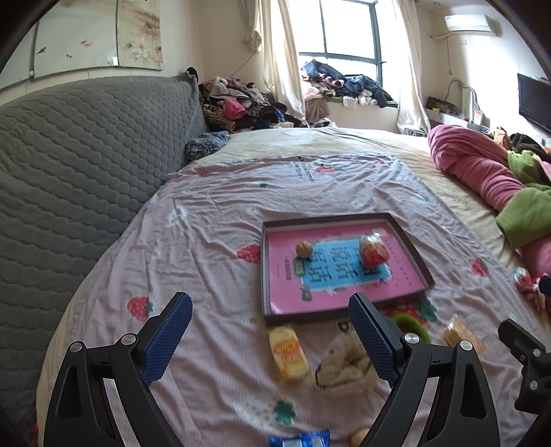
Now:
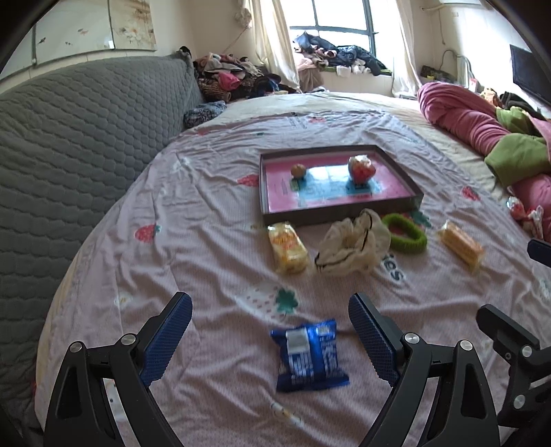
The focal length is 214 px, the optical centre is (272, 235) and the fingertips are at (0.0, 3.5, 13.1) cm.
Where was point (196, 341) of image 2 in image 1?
[198, 440]
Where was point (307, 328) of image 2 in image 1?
[302, 440]
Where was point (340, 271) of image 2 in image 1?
[339, 392]
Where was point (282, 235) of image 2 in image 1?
[284, 343]
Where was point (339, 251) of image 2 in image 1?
[341, 371]
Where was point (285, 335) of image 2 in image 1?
[282, 444]
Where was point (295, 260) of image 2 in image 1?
[296, 377]
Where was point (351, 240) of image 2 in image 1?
[355, 353]
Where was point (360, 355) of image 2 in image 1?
out of view
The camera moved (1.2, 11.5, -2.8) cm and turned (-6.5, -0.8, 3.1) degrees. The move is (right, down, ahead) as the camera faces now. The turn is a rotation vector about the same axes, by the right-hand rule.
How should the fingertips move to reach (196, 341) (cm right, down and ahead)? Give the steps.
In image 1: (198, 440)
Lens distortion: too large to triangulate
Depth by eye ≈ 21.5 cm
Right of the camera ≈ -8.8 cm
Down from the camera ≈ 12.3 cm
From the fingertips = (right, down, depth) - fingertips = (-8.8, 12.3, 21.5) - (0.0, 3.5, 13.1) = (-8.8, 8.8, 8.4) cm
Between the fingers? no
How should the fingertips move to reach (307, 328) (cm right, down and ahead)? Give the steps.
In image 1: (302, 440)
Lens distortion: too large to triangulate
Depth by eye ≈ 20.3 cm
Right of the camera ≈ 3.7 cm
Down from the camera ≈ 9.6 cm
From the fingertips = (right, down, depth) - fingertips = (3.7, 9.6, 20.3) - (0.0, 3.5, 13.1) = (3.7, 6.1, 7.2) cm
Between the fingers? no
